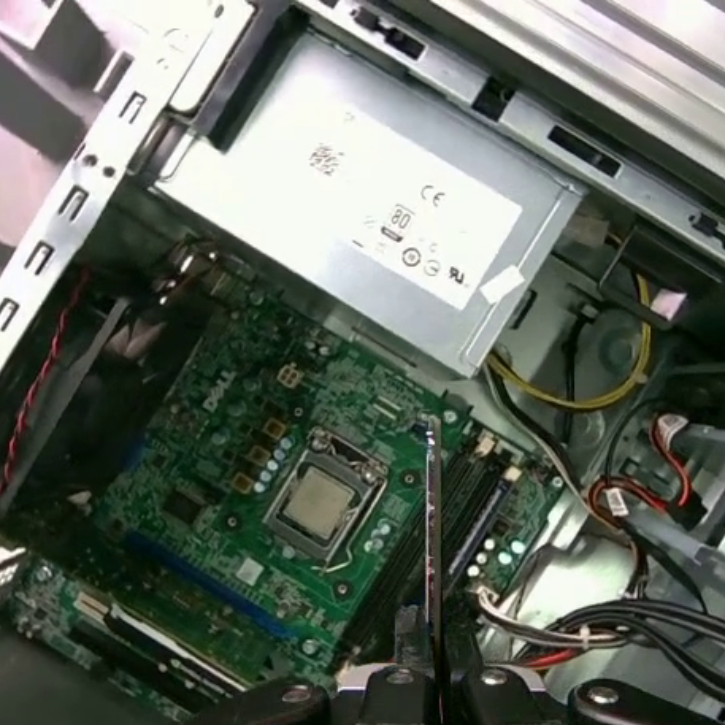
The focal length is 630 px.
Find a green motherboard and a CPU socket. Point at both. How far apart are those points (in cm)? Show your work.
Green motherboard: at (254, 519), depth ~ 36.4 cm
CPU socket: at (335, 484), depth ~ 35.9 cm
Offset in the image plane ~ 5.2 cm
Depth offset = 36.4 - 35.9 = 0.5 cm
Straight-line distance = sqrt(offset in the image plane**2 + depth offset**2) = sqrt(5.2**2 + 0.5**2) = 5.2 cm
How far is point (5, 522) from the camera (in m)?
0.300
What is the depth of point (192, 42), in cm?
21.0
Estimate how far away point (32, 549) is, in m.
0.297
